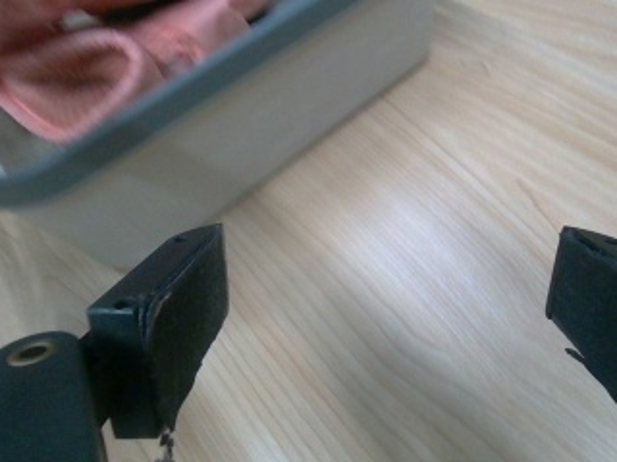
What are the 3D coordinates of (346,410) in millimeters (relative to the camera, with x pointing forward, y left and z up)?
(173, -16, -75)

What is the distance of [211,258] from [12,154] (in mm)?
239

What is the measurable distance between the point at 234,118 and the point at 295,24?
4.9 cm

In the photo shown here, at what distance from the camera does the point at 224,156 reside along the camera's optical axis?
20.8 cm

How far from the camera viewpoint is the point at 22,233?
0.262 meters

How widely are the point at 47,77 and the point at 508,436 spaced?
0.269 metres

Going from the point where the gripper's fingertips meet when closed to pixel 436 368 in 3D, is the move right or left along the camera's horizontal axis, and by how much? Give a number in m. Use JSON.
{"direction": "right", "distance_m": 0.036}

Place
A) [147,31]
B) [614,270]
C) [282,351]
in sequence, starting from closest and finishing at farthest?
[614,270] → [282,351] → [147,31]

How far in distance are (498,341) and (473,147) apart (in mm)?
111

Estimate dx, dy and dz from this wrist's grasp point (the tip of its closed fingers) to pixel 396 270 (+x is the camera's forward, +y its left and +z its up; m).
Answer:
(0.089, -0.024, -0.011)

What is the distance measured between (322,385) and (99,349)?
13.0 cm

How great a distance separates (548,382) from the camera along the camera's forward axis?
0.161 m

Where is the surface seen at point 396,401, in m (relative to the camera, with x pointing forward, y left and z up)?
(0.171, -0.037, -0.071)

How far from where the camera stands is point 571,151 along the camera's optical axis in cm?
21.5

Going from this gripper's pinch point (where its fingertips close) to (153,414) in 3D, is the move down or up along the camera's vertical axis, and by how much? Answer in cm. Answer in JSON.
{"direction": "down", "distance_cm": 2.1}

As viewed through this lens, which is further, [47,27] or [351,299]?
[47,27]

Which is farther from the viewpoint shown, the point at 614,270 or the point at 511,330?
the point at 511,330

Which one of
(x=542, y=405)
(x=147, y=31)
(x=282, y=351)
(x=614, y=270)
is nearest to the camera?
(x=614, y=270)

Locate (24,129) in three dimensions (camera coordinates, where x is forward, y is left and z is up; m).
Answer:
(0.293, 0.187, 0.067)

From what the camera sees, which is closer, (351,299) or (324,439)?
(324,439)

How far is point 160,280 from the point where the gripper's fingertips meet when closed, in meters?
0.058

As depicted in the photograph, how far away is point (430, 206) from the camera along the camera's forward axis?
0.705 ft

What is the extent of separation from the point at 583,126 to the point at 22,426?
0.266m

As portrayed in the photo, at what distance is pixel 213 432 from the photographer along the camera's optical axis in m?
0.180

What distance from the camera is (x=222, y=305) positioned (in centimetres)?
9.3

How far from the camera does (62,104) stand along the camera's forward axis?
215mm

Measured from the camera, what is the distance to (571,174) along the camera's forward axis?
0.681 feet
